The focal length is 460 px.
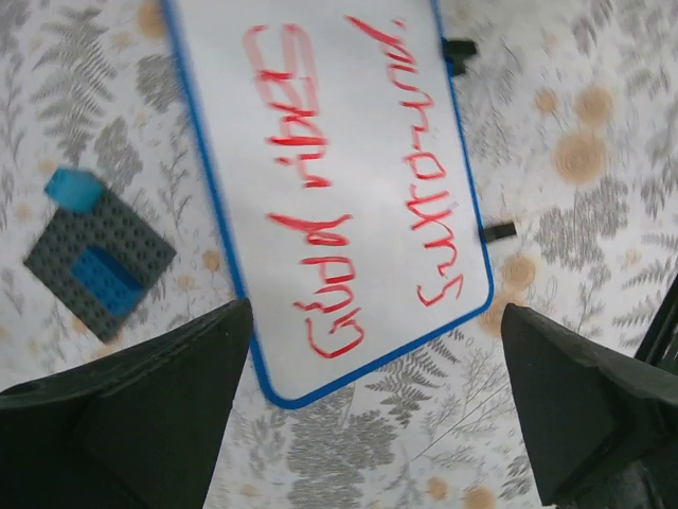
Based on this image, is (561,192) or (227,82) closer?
(227,82)

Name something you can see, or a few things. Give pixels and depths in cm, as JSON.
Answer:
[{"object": "whiteboard", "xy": [352, 106], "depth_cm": 29.7}]

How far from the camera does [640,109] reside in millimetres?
344

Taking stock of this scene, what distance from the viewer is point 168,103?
45.7cm

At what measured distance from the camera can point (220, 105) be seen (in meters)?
0.246

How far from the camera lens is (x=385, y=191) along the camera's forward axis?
12.11 inches

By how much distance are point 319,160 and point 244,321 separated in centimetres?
15.3

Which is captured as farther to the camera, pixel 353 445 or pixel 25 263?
pixel 25 263

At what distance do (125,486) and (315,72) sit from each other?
251mm

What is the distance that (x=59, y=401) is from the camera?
0.227ft

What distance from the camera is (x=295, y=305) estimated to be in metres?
0.263

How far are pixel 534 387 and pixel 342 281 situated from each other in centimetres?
17.7

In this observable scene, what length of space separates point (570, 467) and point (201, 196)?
1.375ft

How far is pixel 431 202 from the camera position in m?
0.333

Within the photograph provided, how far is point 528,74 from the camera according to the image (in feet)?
1.200

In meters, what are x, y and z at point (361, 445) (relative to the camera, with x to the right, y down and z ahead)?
(0.022, 0.183, 0.432)

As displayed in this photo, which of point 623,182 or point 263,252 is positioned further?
point 623,182

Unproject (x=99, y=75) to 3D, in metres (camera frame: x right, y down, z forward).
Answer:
(-0.238, -0.178, 0.476)
